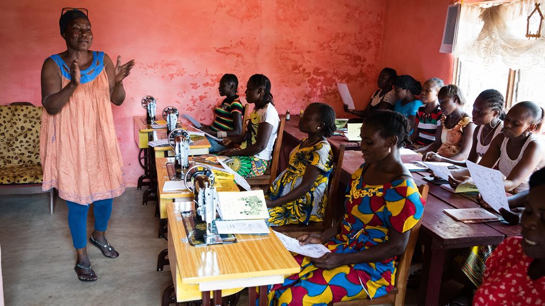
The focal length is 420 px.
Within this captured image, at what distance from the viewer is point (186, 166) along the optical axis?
2.67 meters

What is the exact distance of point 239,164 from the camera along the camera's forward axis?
12.0 ft

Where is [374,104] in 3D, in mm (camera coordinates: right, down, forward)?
(1276, -615, 5324)

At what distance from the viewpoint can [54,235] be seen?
3656 mm

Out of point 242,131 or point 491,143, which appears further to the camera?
point 242,131

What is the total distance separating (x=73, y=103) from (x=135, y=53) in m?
2.37

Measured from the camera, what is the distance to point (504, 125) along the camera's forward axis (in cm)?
270

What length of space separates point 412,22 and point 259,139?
2586mm

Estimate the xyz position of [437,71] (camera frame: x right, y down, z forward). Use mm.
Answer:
(1765, -871, 4535)

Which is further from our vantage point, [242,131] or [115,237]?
[242,131]

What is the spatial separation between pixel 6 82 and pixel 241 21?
2.65 meters

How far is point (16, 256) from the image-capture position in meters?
3.26

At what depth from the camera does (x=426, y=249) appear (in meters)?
2.00

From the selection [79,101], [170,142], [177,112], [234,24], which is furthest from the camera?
[234,24]

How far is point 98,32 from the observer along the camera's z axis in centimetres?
468

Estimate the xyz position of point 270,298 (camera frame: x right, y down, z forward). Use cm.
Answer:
(-1, 64, 187)

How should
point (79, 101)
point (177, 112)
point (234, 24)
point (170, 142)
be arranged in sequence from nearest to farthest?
1. point (79, 101)
2. point (170, 142)
3. point (177, 112)
4. point (234, 24)

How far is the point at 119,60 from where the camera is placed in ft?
9.09

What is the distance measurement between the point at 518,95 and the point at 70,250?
3.99 metres

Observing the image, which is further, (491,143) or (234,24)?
(234,24)

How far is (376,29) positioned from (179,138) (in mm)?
3741

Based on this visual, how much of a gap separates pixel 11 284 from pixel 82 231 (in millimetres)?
580

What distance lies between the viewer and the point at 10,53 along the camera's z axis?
14.7ft
